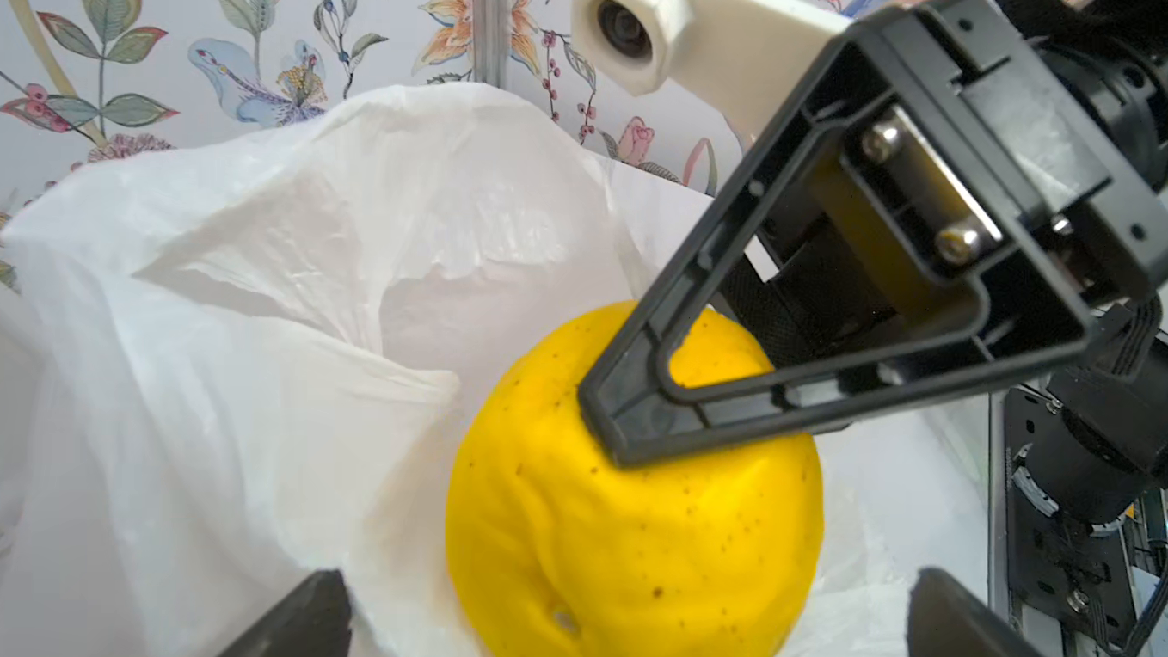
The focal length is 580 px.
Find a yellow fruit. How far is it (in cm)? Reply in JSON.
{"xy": [629, 579], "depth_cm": 9.0}
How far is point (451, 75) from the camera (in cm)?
85.2
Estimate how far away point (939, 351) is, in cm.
9.5
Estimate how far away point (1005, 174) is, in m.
0.097
